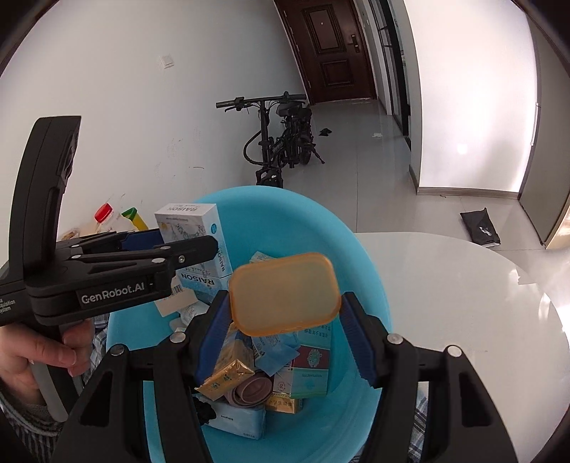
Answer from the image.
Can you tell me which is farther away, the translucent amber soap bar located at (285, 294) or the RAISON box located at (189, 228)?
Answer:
RAISON box
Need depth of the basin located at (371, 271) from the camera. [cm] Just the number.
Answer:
13.2
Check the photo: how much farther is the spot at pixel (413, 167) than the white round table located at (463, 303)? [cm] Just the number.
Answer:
115.0
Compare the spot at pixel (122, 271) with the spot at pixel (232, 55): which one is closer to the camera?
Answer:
spot at pixel (122, 271)
